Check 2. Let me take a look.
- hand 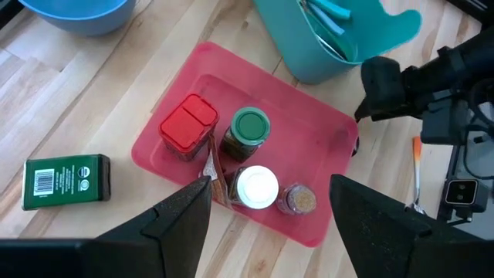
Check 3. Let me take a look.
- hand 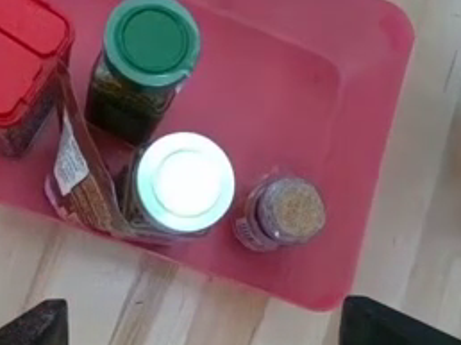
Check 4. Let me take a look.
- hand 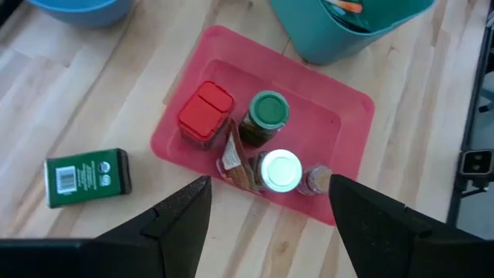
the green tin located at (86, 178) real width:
5.5 cm
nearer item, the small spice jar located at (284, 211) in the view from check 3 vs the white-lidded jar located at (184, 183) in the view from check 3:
The white-lidded jar
